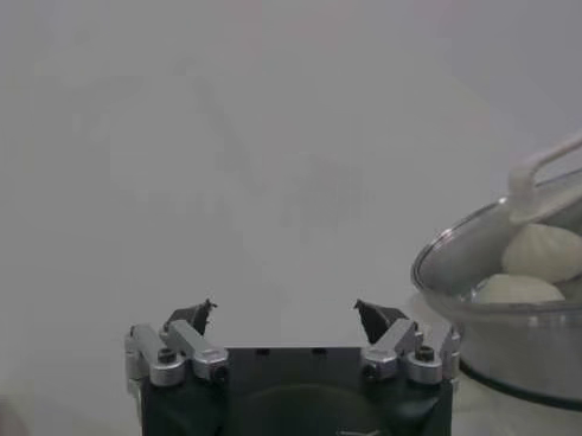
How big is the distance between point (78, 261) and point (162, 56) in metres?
0.35

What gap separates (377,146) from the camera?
639mm

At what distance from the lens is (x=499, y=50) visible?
64.6 centimetres

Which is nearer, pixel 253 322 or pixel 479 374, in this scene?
pixel 479 374

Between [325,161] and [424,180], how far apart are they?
0.543ft

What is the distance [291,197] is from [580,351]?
1.452ft

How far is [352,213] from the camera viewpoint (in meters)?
0.65

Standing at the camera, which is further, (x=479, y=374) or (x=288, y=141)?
(x=288, y=141)

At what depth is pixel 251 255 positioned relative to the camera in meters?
0.64

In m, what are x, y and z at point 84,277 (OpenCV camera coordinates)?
(-0.339, 0.098, 0.615)

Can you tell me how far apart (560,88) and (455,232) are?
1.279 feet

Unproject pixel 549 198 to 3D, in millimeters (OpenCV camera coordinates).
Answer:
(214, -16, 339)

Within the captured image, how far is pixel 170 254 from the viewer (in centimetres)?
62.5

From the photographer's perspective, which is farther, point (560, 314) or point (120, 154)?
point (120, 154)

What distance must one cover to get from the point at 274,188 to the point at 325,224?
101 millimetres

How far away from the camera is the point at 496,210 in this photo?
46.6 centimetres

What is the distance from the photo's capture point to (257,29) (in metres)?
0.61

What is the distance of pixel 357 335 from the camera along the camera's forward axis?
2.207 ft

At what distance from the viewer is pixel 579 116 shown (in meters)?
0.67

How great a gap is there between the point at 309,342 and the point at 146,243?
1.048 feet

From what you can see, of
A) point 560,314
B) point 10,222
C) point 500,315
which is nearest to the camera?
point 560,314

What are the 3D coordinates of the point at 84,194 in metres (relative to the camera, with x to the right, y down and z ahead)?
(-0.331, -0.037, 0.603)

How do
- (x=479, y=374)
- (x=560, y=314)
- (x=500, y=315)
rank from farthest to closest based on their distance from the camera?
(x=479, y=374) → (x=500, y=315) → (x=560, y=314)
